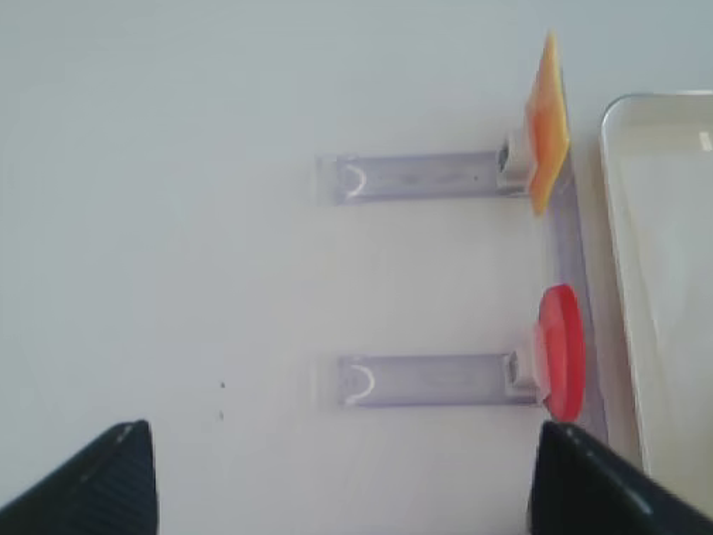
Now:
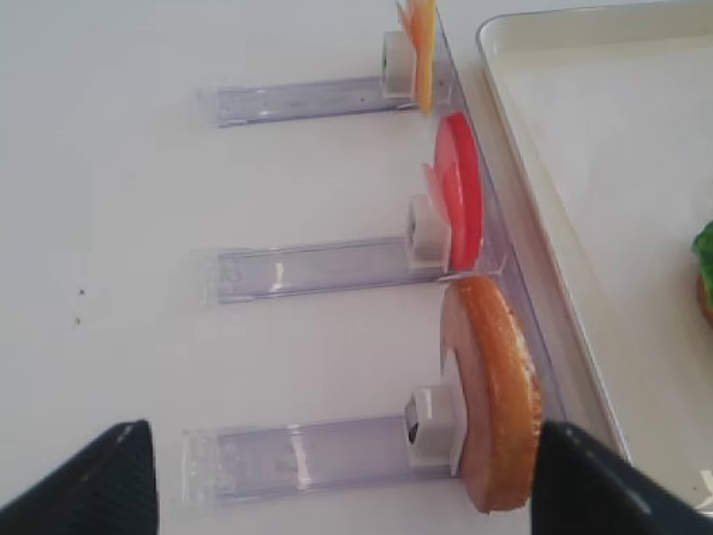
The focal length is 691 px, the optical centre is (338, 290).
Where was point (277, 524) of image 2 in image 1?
out of view
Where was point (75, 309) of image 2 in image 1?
[217, 403]
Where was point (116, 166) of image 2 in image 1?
[244, 245]
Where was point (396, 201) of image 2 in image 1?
[500, 311]
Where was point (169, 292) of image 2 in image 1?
[295, 393]
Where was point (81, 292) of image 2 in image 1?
[221, 385]
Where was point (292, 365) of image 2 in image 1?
[400, 480]
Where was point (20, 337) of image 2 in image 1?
[174, 427]
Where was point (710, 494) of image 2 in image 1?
out of view
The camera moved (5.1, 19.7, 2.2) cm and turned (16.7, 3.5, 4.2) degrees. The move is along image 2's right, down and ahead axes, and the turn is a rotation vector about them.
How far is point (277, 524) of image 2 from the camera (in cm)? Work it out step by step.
Same point in image 1: out of view, so can't triangulate
Depth by eye ≈ 31.4 cm
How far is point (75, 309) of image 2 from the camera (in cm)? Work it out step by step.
Same point in image 1: (217, 403)
Lens distortion: small
Without the rotation = (217, 403) rotated by (-16.7, -3.5, -4.2) degrees = (176, 642)
Shift in y = 642 − 309 = 333 px
Pixels from centre = 642 − 290 = 352 px
Depth = (focal length × move down − pixels from centre × move ahead) ÷ shift = (691 × 19.7 − 352 × 2.2) ÷ 333 = (13612.7 − 774.4) ÷ 333 = 12838.3 ÷ 333 = 38.6 cm
